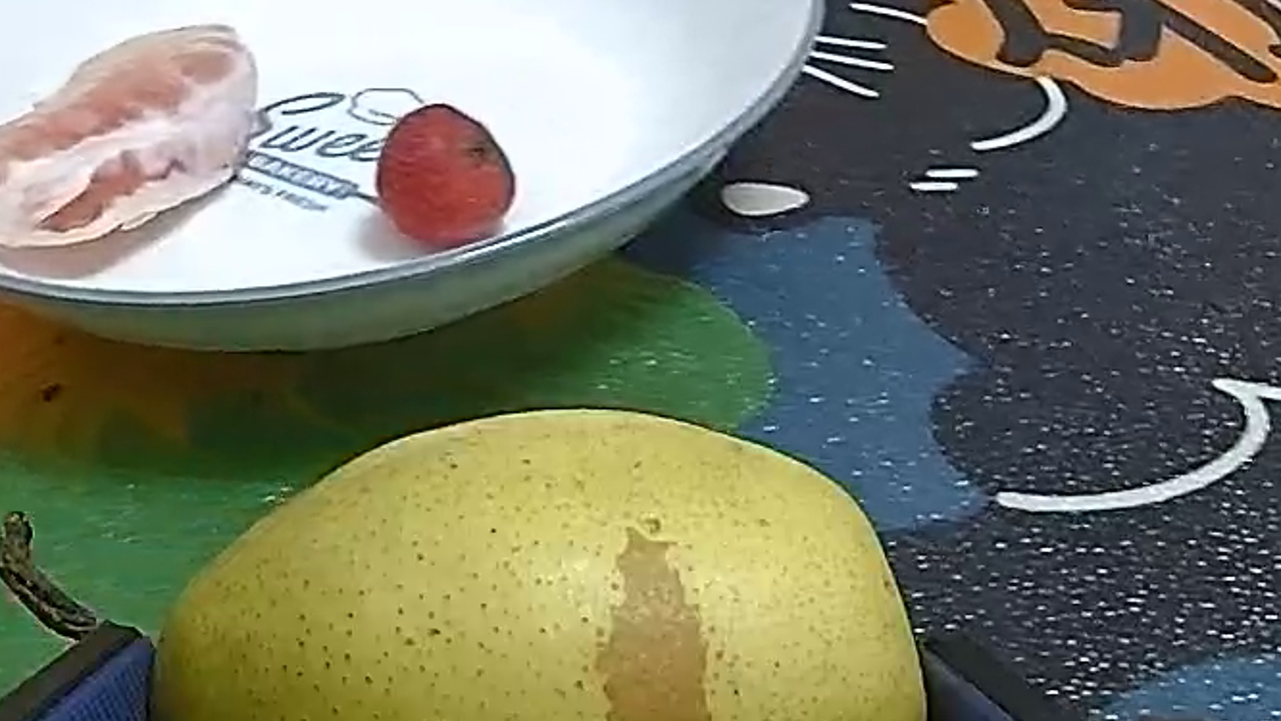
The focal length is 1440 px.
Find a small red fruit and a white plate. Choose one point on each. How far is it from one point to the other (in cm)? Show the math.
Small red fruit: pixel (449, 185), depth ≈ 25.9 cm
White plate: pixel (618, 10), depth ≈ 32.3 cm
Offset across the image ≈ 5.7 cm
Depth offset = 32.3 - 25.9 = 6.4 cm
Distance = √(offset across the image² + depth offset²) = √(5.7² + 6.4²) = 8.6 cm
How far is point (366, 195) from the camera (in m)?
0.288
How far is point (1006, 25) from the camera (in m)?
0.345
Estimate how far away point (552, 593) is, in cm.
11.0
